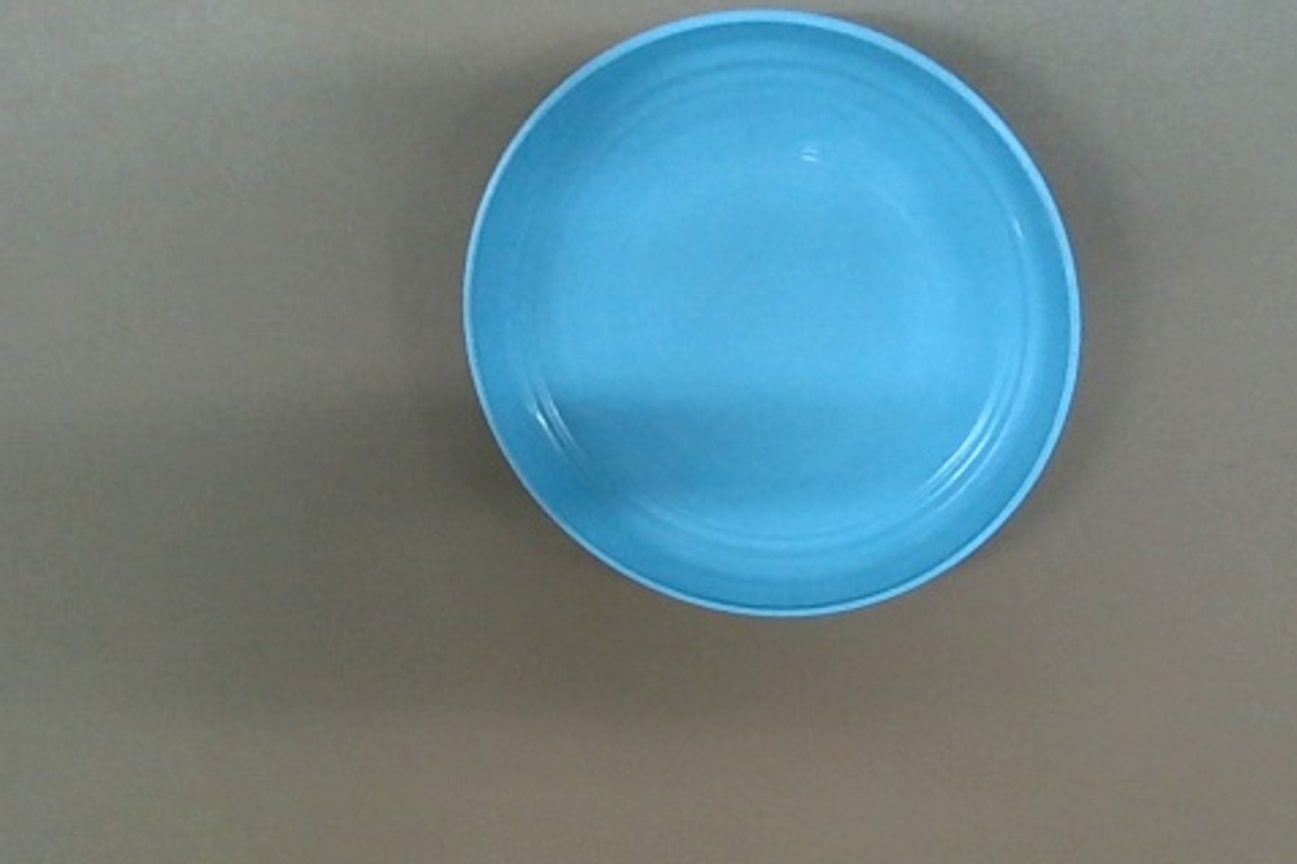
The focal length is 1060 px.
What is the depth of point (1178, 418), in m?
0.354
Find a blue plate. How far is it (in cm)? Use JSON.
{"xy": [775, 295], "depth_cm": 35.0}
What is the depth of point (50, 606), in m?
0.447
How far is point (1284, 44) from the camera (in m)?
0.303
